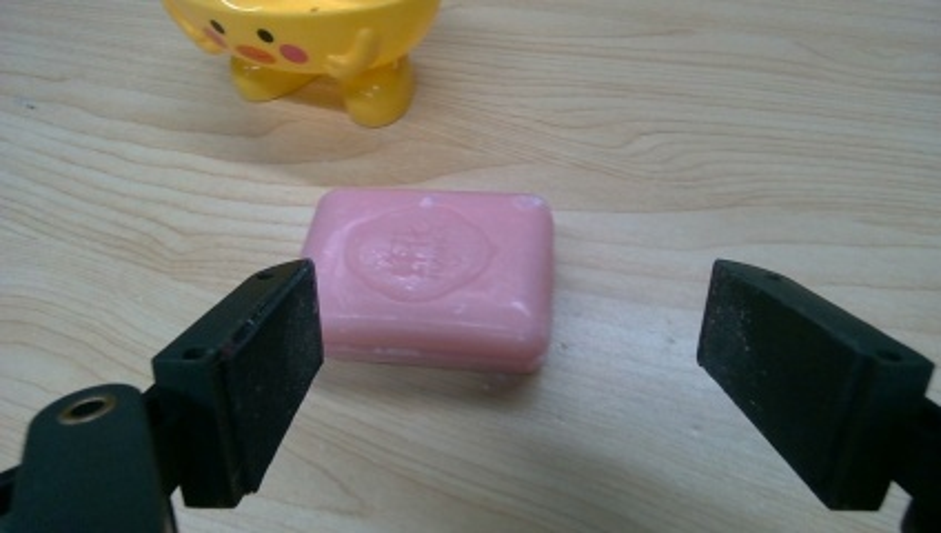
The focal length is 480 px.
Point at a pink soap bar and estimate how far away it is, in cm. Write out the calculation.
Pixel: (433, 260)
Endpoints: (425, 362), (430, 191)
Apparent size = sqrt((430 - 425)^2 + (362 - 191)^2) = 171 px
Actual size: about 5.2 cm
Distance = focal length * actual size / apparent size = 480 * 5.2 / 171 = 14.6 cm
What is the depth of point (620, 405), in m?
0.143
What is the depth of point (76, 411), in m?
0.061
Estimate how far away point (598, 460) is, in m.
0.136
